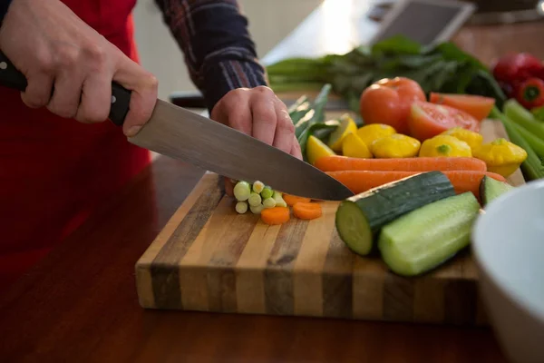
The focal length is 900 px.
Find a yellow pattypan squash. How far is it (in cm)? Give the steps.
Pixel: (501, 156)
Opposite edges: (474, 152), (524, 160)
Apparent size = sqrt((524 - 474)^2 + (160 - 152)^2) = 51 px
Real size ≈ 4.6 cm
Depth = focal length * real size / apparent size = 900 * 4.6 / 51 = 81.2 cm
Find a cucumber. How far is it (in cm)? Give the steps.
Pixel: (386, 207)
Opposite edges: (338, 233), (446, 176)
Apparent size = sqrt((446 - 338)^2 + (233 - 176)^2) = 122 px
Real size ≈ 9.4 cm
Depth = focal length * real size / apparent size = 900 * 9.4 / 122 = 69.3 cm
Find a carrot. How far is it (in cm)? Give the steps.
Pixel: (384, 178)
Opposite edges: (326, 172), (504, 180)
Apparent size = sqrt((504 - 326)^2 + (180 - 172)^2) = 178 px
Real size ≈ 15.9 cm
Depth = focal length * real size / apparent size = 900 * 15.9 / 178 = 80.4 cm
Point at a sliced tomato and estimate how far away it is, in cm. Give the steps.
Pixel: (437, 120)
Opposite edges: (408, 119), (479, 122)
Apparent size = sqrt((479 - 408)^2 + (122 - 119)^2) = 71 px
Real size ≈ 7.3 cm
Depth = focal length * real size / apparent size = 900 * 7.3 / 71 = 92.5 cm
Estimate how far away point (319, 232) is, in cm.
73.4
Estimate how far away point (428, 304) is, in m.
0.67
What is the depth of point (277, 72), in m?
1.20
